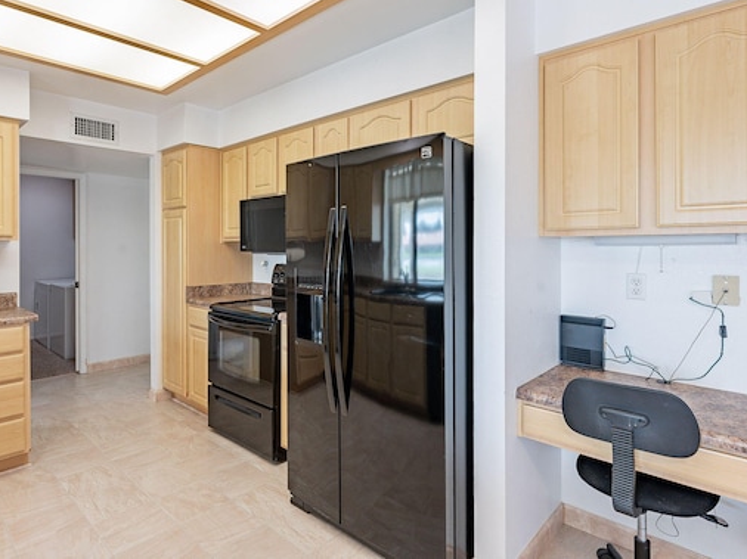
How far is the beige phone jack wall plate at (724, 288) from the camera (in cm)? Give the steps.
Edges: (726, 274), (726, 306)
Physical span ≈ 13.1 cm
Apparent span = 306 − 274 = 32 px
Focal length ≈ 450 px
Distance = focal length × physical span / apparent span = 450 × 13.1 / 32 = 184.2 cm
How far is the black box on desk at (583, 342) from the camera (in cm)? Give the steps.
Edges: (582, 316), (582, 367)
Physical span ≈ 25.7 cm
Apparent span = 367 − 316 = 51 px
Distance = focal length × physical span / apparent span = 450 × 25.7 / 51 = 226.8 cm
